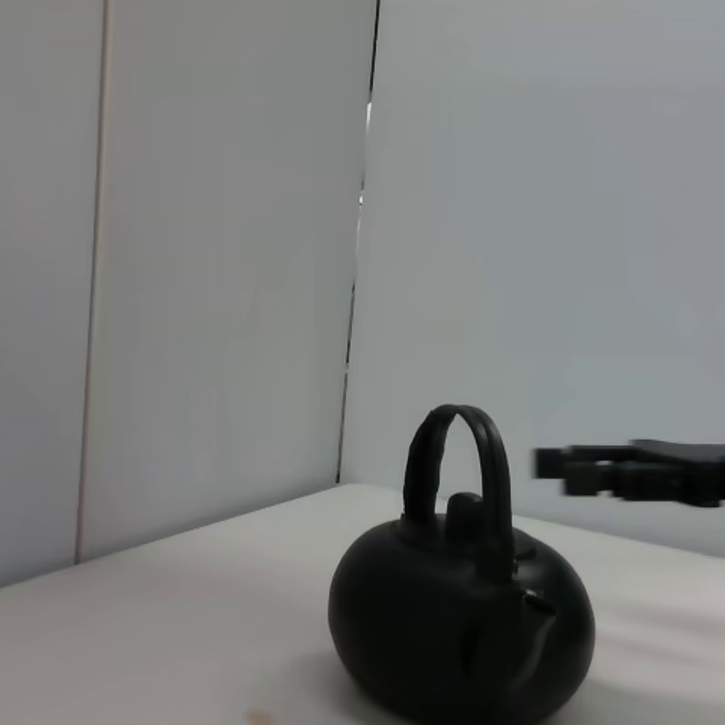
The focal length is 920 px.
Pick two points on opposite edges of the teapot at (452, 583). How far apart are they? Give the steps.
Physical size: about 11.3 cm
Edge pixels: (336, 648), (533, 539)
Apparent size = sqrt((533 - 336)^2 + (648 - 539)^2) = 225 px
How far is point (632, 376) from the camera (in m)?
0.84
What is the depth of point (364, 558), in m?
0.46
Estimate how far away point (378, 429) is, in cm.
97.8
